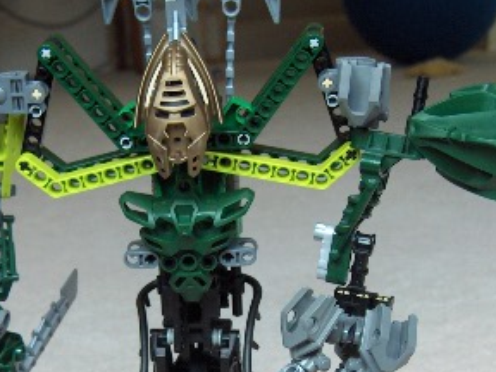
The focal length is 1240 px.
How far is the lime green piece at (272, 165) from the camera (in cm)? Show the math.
Edges: (204, 169), (358, 158)
Physical size ≈ 6.4 cm
Size in pixels = √((358 − 204)² + (169 − 158)²) = 154 px
Depth = focal length × physical size / size in pixels = 1240 × 6.4 / 154 = 51.5 cm
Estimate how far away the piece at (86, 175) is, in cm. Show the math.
Edges: (17, 169), (155, 172)
Physical size ≈ 5.8 cm
Size in pixels = √((155 − 17)² + (172 − 169)²) = 138 px
Depth = focal length × physical size / size in pixels = 1240 × 5.8 / 138 = 52.1 cm
